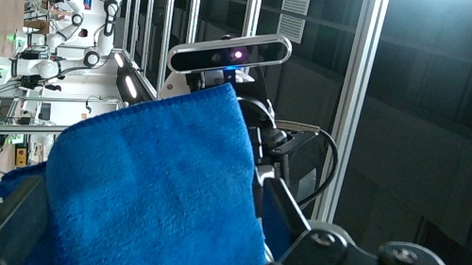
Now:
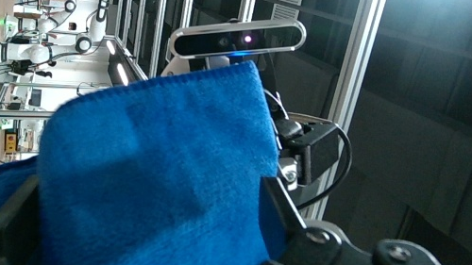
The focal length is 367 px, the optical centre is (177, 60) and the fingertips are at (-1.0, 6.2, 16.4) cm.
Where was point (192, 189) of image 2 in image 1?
[178, 197]
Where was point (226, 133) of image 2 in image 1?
[206, 147]
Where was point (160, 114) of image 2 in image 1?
[149, 134]
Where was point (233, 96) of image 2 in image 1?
[212, 115]
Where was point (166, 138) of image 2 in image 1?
[155, 154]
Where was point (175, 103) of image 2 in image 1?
[161, 123]
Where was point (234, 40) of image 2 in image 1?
[226, 56]
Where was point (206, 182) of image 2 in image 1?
[189, 190]
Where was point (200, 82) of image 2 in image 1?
[183, 105]
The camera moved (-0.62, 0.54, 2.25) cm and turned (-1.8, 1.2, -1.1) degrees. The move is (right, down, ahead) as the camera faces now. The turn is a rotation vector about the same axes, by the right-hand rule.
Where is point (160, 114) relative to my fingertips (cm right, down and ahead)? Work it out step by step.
Match in image 1: (149, 134)
Lens distortion: too large to triangulate
Depth by eye ≈ 15.3 cm
Right of the camera = (x - centre x) · depth / focal length = (160 - 177) · 15.3 / 367 = -0.7 cm
Down from the camera = (y - centre y) · depth / focal length = (114 - 60) · 15.3 / 367 = 2.3 cm
From the fingertips = (right, down, depth) - fingertips = (-0.7, 2.3, 15.3) - (-1.0, 6.2, 16.4) = (0.3, -3.9, -1.1) cm
Would the fingertips close on that exact spot? no
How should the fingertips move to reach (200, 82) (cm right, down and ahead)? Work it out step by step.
Match in image 1: (183, 105)
Lens distortion: too large to triangulate
Depth by eye ≈ 16.4 cm
Right of the camera = (x - centre x) · depth / focal length = (200 - 177) · 16.4 / 367 = 1.0 cm
Down from the camera = (y - centre y) · depth / focal length = (82 - 60) · 16.4 / 367 = 1.0 cm
From the fingertips = (right, down, depth) - fingertips = (1.0, 1.0, 16.4) - (-1.0, 6.2, 16.4) = (2.0, -5.2, 0.0) cm
Would the fingertips close on that exact spot? no
